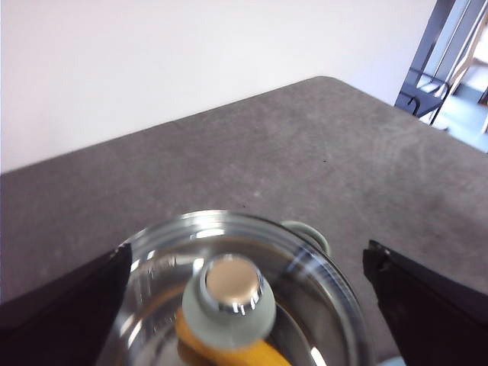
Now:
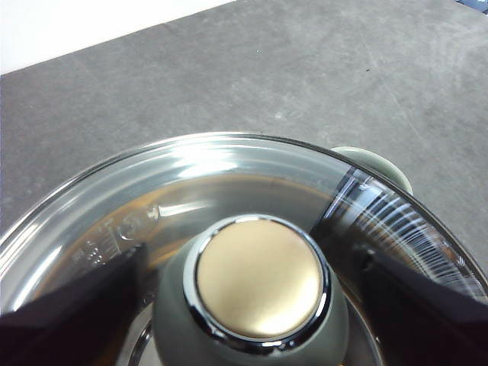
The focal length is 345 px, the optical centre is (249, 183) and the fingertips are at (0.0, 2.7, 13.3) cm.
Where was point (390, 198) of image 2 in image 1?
[315, 255]
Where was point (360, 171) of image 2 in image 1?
[298, 238]
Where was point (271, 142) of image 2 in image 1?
[246, 218]
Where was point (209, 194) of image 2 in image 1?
[207, 250]
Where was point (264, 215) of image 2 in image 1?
[236, 254]
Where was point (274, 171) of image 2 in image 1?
[247, 236]
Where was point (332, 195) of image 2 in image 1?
[282, 252]
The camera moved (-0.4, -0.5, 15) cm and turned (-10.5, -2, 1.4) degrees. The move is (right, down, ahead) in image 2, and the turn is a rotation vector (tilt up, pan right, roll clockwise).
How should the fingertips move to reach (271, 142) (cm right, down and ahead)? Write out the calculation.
Match in image 1: (246, 218)
Lens distortion: small, but the parallax is too slight for a reliable depth
Estimated depth ≈ 21.5 cm
Right of the camera = (x − centre x) × depth ÷ focal length = (271 − 249) × 21.5 ÷ 345 = 1.4 cm
Down from the camera = (y − centre y) × depth ÷ focal length = (142 − 183) × 21.5 ÷ 345 = -2.6 cm
From the fingertips = (right, down, depth) − fingertips = (1.4, -2.6, 21.5) − (0.0, 2.7, 13.3) = (1.4, -5.3, 8.2) cm
Between the fingers? no
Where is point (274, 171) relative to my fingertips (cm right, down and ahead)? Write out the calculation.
Match in image 1: (247, 236)
Lens distortion: small
With the camera's turn undone = (247, 236) rotated by (10.5, 2, -1.4) degrees = (260, 172)
Parallax in x = 260 − 274 = -14 px
Pixels from centre = 260 − 249 = 11 px
Depth = (focal length × move right − pixels from centre × move ahead) ÷ parallax = (345 × (-0.4) − 11 × 15) ÷ (-14) = (-138 − 165) ÷ (-14) = -303 ÷ (-14) = 21.6 cm
Right of the camera = (x − centre x) × depth ÷ focal length = (274 − 249) × 21.6 ÷ 345 = 1.6 cm
Down from the camera = (y − centre y) × depth ÷ focal length = (171 − 183) × 21.6 ÷ 345 = -0.8 cm
From the fingertips = (right, down, depth) − fingertips = (1.6, -0.8, 21.6) − (0.0, 2.7, 13.3) = (1.6, -3.5, 8.3) cm
Between the fingers? no
